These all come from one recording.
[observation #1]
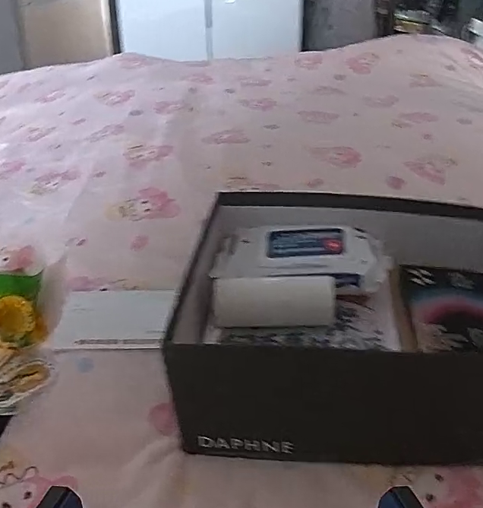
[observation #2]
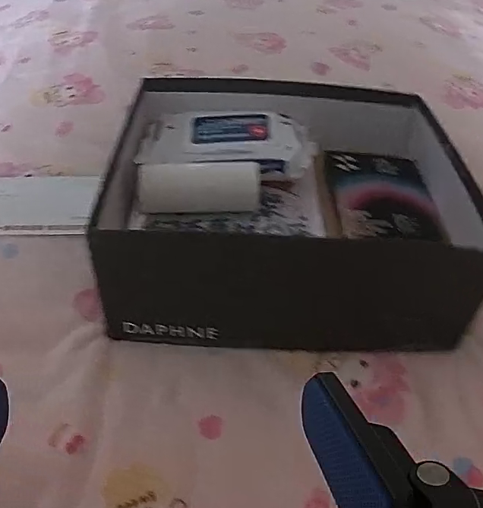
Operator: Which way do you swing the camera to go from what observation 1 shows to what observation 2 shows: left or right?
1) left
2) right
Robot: 2
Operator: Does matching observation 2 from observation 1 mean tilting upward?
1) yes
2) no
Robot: 2
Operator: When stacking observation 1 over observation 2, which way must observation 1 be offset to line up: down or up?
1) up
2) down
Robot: 1
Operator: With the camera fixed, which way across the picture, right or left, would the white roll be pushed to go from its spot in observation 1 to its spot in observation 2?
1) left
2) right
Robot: 1
